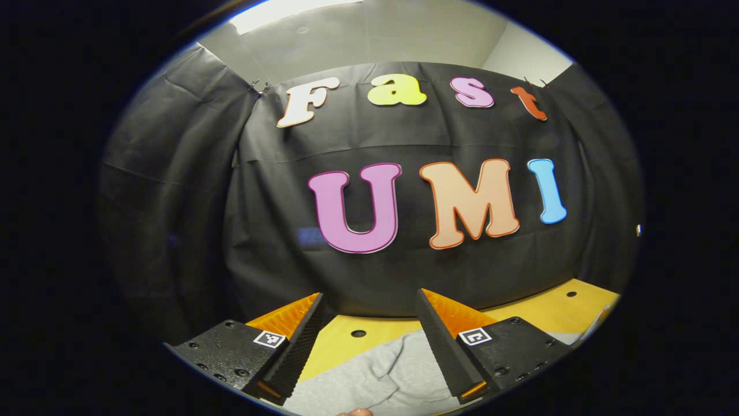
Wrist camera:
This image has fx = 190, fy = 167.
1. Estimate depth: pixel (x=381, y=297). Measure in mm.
about 580 millimeters
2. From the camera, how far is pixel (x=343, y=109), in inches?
about 25.5 inches
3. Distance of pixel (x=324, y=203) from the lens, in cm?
about 60.8 centimeters
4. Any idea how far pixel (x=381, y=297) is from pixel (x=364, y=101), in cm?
about 86.1 centimeters
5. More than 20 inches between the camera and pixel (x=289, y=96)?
yes
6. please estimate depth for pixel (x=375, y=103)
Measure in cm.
about 62.8 centimeters
